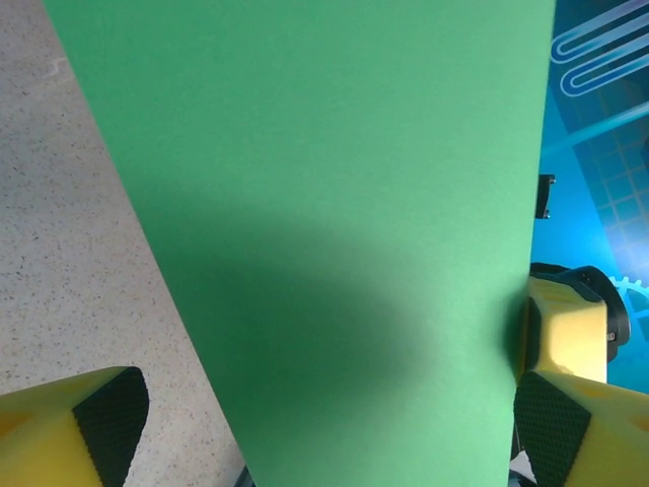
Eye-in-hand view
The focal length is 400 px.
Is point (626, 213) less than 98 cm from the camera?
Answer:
yes
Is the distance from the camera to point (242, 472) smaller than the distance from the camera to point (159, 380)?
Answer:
no
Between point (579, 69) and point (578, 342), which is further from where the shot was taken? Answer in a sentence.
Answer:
Point (579, 69) is more distant.
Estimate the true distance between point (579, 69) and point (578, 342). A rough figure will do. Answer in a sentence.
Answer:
The distance is about 49 cm.
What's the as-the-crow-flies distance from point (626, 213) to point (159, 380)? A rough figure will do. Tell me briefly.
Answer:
~57 cm
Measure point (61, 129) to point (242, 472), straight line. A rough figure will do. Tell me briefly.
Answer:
About 48 cm.
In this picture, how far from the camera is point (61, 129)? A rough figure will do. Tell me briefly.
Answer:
Around 46 cm.
